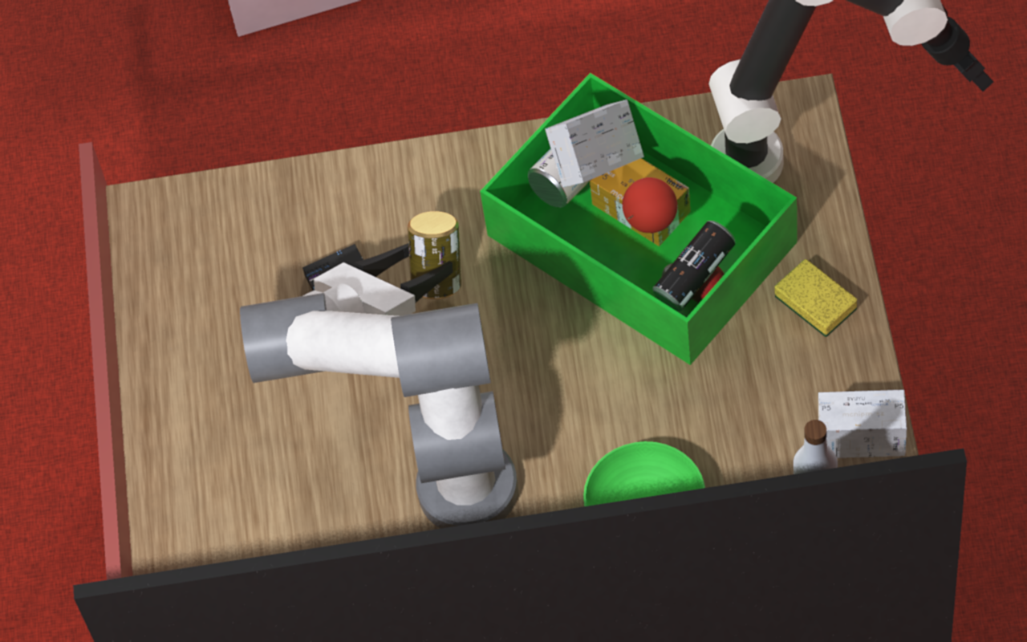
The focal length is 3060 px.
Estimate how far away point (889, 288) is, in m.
5.200
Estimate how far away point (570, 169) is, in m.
4.376
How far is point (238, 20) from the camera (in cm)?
554.9
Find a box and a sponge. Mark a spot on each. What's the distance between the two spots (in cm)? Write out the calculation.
Box: at (594, 143), depth: about 440.9 cm
Sponge: at (815, 298), depth: about 442.3 cm
Offset in the image plane: about 39.0 cm
Depth offset = 442.3 - 440.9 = 1.4 cm
Total distance = sqrt(offset in the image plane^2 + depth offset^2) = sqrt(39.0^2 + 1.4^2) = 39.0 cm
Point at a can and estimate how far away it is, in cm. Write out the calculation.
Position in the image: (435, 249)
Edge pixels: (432, 212), (437, 298)
Size in pixels = sqrt((437 - 432)^2 + (298 - 212)^2) = 86 px
True size: about 12.6 cm
Distance from the camera = focal length * true size / size in pixels = 3060 * 12.6 / 86 = 448.3 cm
